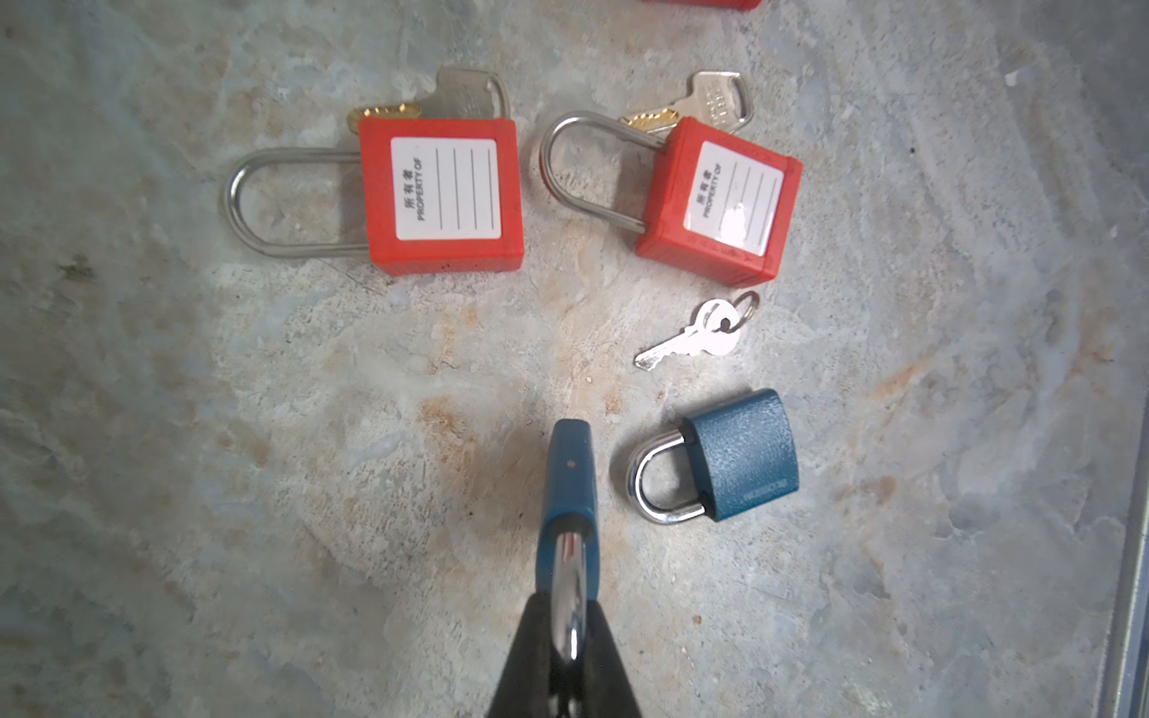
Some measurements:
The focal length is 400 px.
Prompt: Estimate the width of the padlock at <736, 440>: is it below 2 centimetres?
Response: no

Prompt: The spot occupied by the key at <716, 103> is where the padlock at <736, 440> needs to end up; what move in the camera's left/right, up/down and forward/back directions gets it there?
Response: left: 0.5 centimetres, then up: 11.6 centimetres, then forward: 0.5 centimetres

